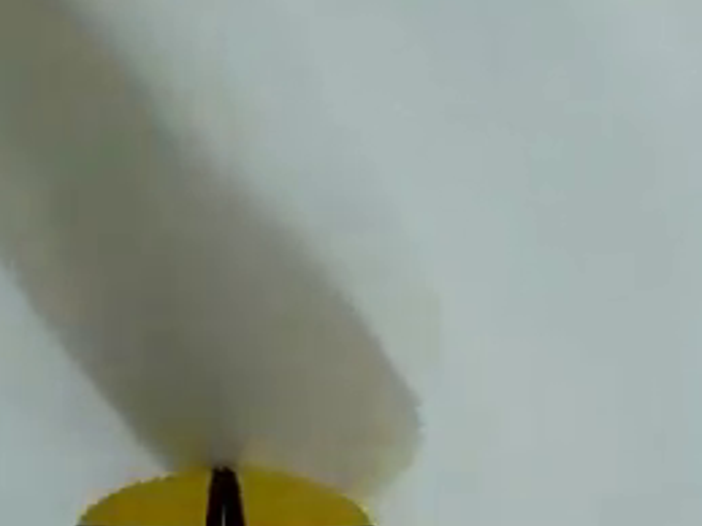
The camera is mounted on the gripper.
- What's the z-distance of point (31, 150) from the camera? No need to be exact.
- 14 centimetres
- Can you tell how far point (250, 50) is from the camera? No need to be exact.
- 15 centimetres
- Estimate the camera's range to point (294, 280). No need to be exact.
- 15 centimetres
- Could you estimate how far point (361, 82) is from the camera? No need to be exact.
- 15 centimetres
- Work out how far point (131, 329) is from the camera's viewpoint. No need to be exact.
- 15 centimetres
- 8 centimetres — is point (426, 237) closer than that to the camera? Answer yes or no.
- no
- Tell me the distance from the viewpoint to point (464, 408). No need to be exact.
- 16 centimetres
